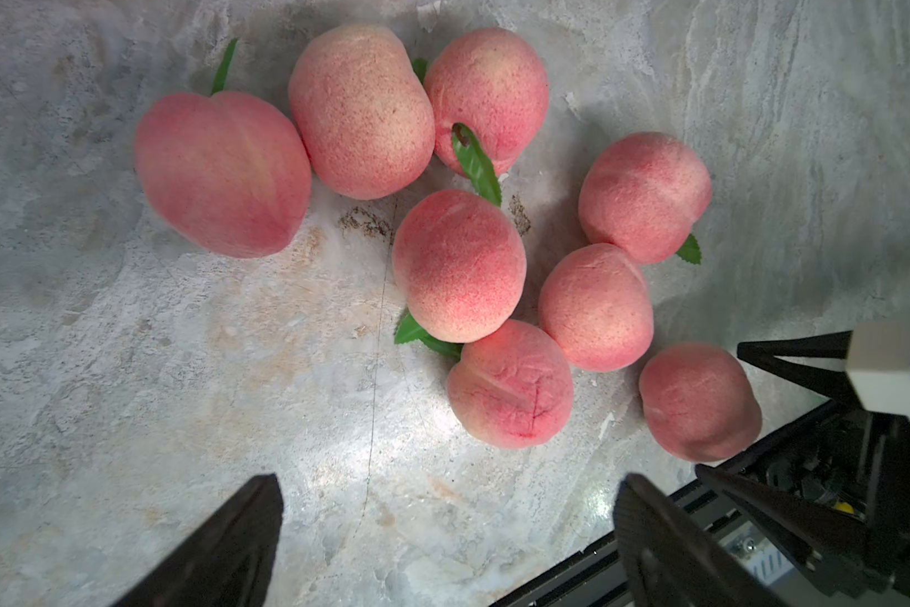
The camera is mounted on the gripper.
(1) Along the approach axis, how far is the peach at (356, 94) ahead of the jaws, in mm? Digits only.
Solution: 133
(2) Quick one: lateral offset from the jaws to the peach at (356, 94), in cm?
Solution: left by 4.1
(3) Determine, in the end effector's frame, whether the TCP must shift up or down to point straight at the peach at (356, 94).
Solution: up
